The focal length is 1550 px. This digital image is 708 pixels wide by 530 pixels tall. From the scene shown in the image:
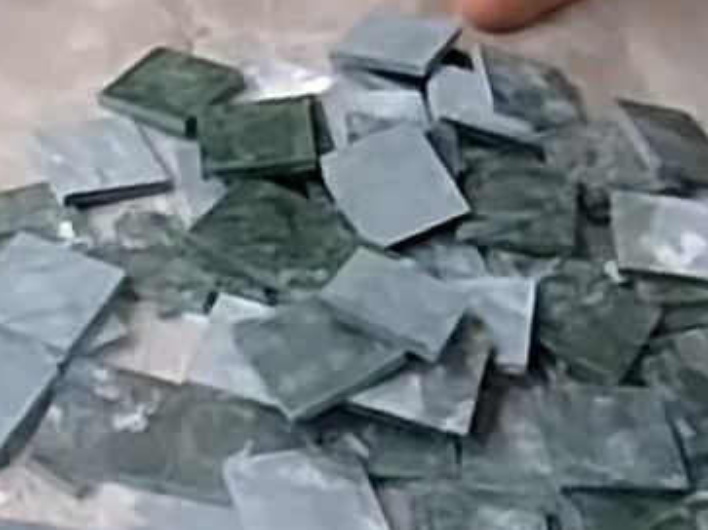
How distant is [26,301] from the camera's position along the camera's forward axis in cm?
59.3

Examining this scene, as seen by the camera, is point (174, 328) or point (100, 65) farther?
point (100, 65)

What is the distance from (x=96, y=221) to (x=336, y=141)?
10.8 centimetres

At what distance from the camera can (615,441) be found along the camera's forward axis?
1.906ft

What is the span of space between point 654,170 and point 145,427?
10.41 inches

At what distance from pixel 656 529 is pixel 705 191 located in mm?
193

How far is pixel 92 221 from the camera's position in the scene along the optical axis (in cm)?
64.3

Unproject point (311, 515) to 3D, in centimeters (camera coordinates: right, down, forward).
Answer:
(-1.5, 8.6, 53.3)

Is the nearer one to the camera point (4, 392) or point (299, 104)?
point (4, 392)

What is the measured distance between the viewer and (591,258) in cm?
65.3

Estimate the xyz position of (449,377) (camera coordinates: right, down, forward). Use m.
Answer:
(0.035, 0.042, 0.578)

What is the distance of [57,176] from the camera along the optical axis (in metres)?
0.654

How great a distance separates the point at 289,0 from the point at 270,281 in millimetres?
209

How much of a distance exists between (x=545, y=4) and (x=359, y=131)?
160 millimetres

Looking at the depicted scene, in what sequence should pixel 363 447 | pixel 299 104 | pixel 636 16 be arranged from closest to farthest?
pixel 363 447 → pixel 299 104 → pixel 636 16

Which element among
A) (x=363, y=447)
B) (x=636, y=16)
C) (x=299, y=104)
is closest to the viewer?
(x=363, y=447)

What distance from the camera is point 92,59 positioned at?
0.722 m

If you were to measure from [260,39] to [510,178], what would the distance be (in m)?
0.151

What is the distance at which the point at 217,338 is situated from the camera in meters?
0.597

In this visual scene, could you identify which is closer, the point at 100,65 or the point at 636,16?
the point at 100,65

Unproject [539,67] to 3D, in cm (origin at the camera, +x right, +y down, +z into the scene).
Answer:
(8.8, -9.4, 74.6)

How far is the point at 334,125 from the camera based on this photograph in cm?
67.2

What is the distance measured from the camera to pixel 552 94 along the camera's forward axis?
731 millimetres
